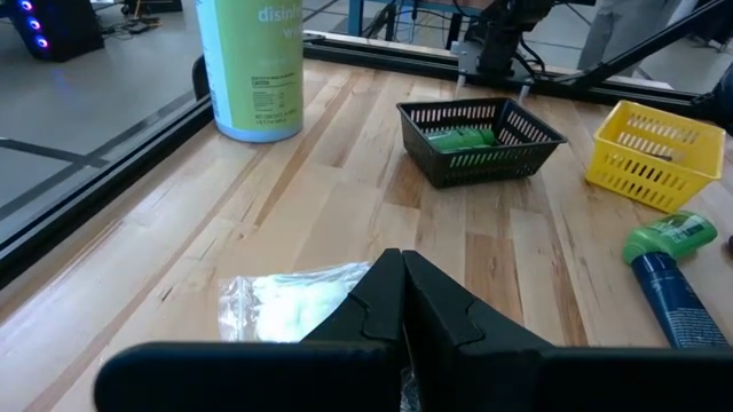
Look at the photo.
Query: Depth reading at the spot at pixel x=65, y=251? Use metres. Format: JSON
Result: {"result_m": 0.287}
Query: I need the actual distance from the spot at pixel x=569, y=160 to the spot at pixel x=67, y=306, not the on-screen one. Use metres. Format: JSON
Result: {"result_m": 0.521}
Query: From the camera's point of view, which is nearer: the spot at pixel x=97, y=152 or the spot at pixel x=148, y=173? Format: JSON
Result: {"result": "spot at pixel x=148, y=173"}
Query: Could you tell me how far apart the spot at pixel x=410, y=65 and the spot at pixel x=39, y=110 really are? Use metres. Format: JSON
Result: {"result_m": 2.755}
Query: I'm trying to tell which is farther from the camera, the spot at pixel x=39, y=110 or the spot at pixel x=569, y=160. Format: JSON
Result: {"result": "spot at pixel x=39, y=110"}
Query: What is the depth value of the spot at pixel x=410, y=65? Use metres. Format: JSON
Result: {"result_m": 0.659}
